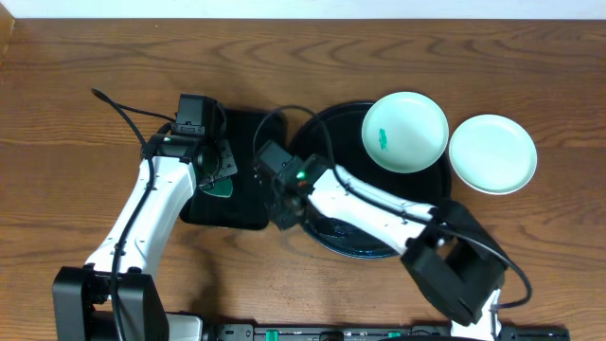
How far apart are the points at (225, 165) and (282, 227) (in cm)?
15.1
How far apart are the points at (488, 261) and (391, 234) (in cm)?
11.2
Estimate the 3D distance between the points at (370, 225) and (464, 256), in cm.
11.3
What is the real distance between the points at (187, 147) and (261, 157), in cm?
14.1
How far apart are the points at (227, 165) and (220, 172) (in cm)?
1.9
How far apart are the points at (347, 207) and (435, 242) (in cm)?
11.7
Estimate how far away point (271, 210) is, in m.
0.786
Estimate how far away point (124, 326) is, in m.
0.419
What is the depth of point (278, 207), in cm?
79.1
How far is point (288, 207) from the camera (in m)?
0.761
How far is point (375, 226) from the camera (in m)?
0.526
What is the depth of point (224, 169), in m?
0.761
